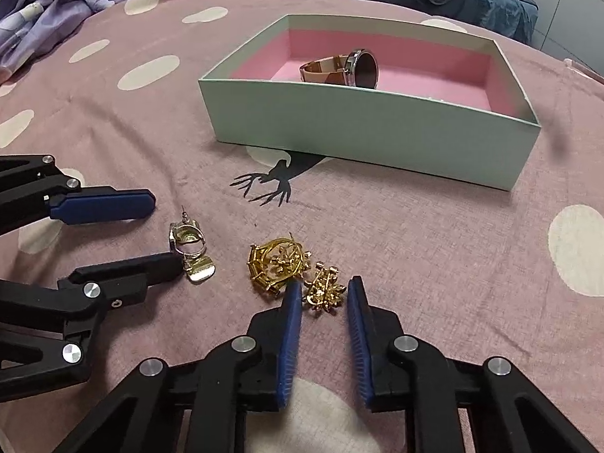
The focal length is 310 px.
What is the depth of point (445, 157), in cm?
16.1
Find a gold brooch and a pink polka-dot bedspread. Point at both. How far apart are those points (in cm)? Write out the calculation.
Gold brooch: pixel (281, 260), depth ≈ 13.0 cm
Pink polka-dot bedspread: pixel (581, 273), depth ≈ 12.2 cm
Offset in the image plane ≈ 15.9 cm
Depth offset = 13.0 − 12.2 = 0.8 cm
Distance = √(offset in the image plane² + depth offset²) = √(15.9² + 0.8²) = 15.9 cm
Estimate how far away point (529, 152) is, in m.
0.139
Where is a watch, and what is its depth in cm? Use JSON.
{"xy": [353, 70], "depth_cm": 20.3}
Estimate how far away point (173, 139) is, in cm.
19.2
